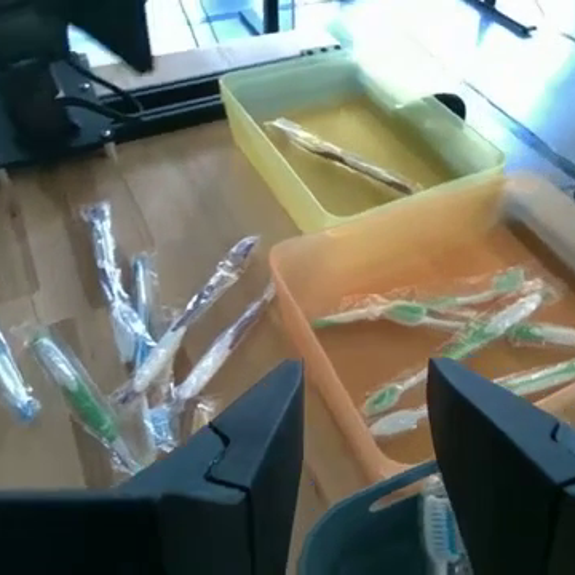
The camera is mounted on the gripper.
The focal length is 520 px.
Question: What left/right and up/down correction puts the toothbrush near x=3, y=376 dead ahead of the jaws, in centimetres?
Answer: Adjust 23.2 cm to the left and 12.6 cm down.

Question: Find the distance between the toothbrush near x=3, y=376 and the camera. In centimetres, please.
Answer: Close to 35.3 cm.

